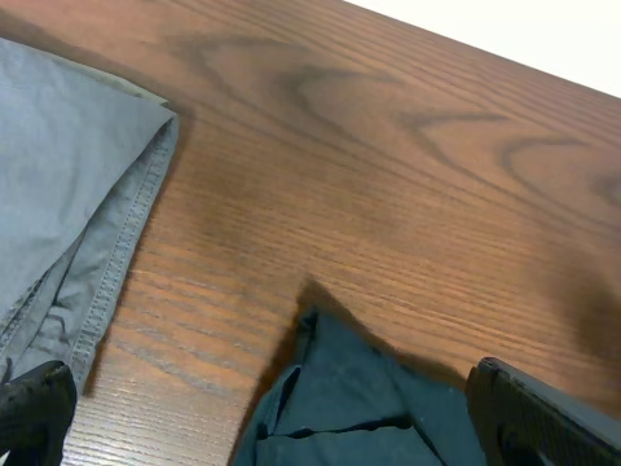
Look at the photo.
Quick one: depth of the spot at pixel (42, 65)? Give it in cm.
23.3
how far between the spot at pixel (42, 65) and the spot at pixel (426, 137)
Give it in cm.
29.6
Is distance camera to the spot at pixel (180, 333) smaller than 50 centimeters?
yep
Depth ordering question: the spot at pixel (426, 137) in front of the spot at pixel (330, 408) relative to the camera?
nope
